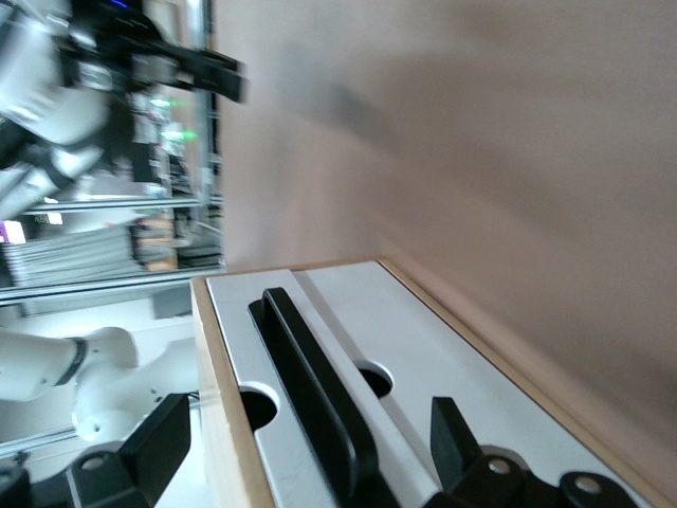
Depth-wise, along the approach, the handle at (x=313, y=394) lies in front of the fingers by 7.2 cm.
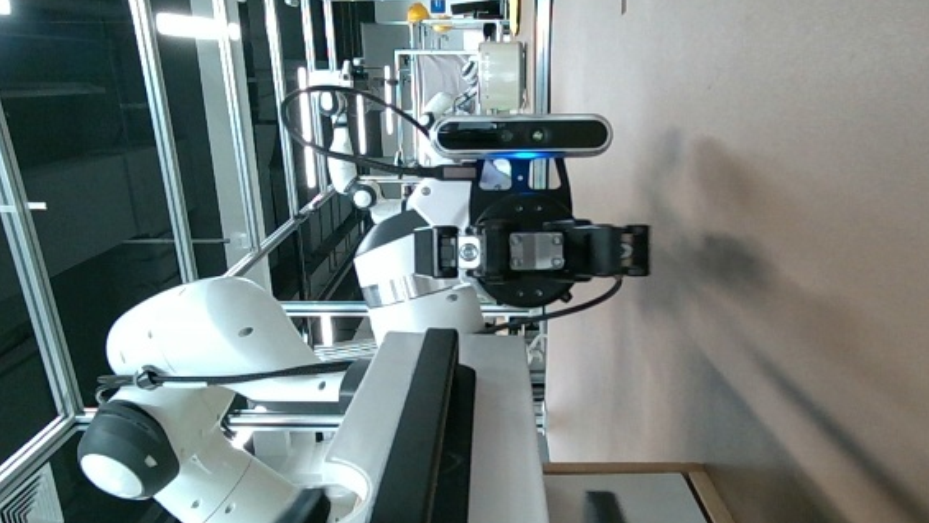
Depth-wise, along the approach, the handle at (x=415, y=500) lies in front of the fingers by 0.8 cm.
